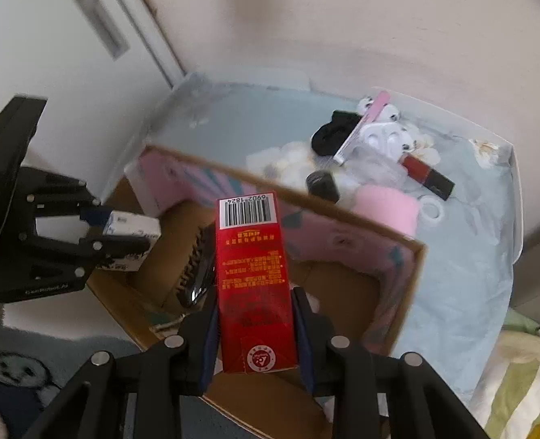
* **viewer distance to the pink roll at (x=386, y=210) (meters):** 0.233
* **the pale blue sheet at (x=457, y=279) z distance from camera (meters):** 0.208
* **camera-nearest of the red carton at (x=253, y=271) and the red lipstick at (x=429, y=176):** red carton
* **larger camera distance the black sock at (x=332, y=137) or the hairbrush at (x=198, y=271):** black sock
* **depth reading for the small dark jar at (x=322, y=186) (meters):** 0.268
* **spatial distance the small dark jar at (x=322, y=186) to the red lipstick at (x=429, y=176) (meters):** 0.140
